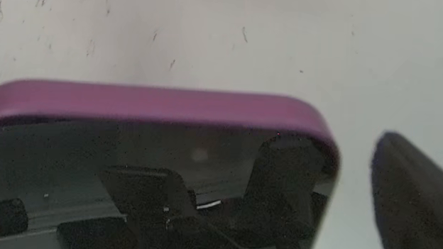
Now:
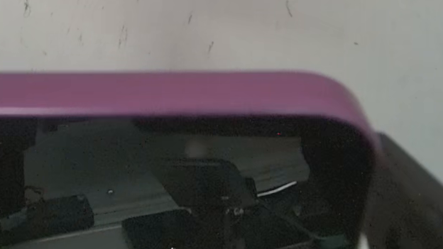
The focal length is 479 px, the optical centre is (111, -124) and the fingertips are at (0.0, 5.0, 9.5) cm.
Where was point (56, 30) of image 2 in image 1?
[27, 37]
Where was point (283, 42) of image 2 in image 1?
[238, 64]
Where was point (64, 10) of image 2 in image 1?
[35, 19]
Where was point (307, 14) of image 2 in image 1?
[261, 39]
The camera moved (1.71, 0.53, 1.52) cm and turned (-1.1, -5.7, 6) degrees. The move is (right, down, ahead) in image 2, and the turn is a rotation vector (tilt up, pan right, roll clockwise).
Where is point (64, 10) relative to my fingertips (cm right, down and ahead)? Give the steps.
Same point in image 1: (35, 19)
Lens distortion: small
Without the rotation = (35, 19) rotated by (1.1, 5.7, -6) degrees = (98, 12)
Shift in x = 98 − 64 = 34 px
Pixels from centre = 98 − 111 = -13 px
Depth = (focal length × move right − pixels from centre × move ahead) ÷ shift = (479 × 1.71 − (-13) × 1.52) ÷ 34 = (819.09 − (-19.76)) ÷ 34 = 838.85 ÷ 34 = 24.7 cm
Right of the camera ≈ -2.5 cm
Down from the camera ≈ 6.5 cm
From the fingertips = (right, down, depth) − fingertips = (-2.5, 6.5, 24.7) − (0.0, 5.0, 9.5) = (-2.5, 1.5, 15.2) cm
Between the fingers? no
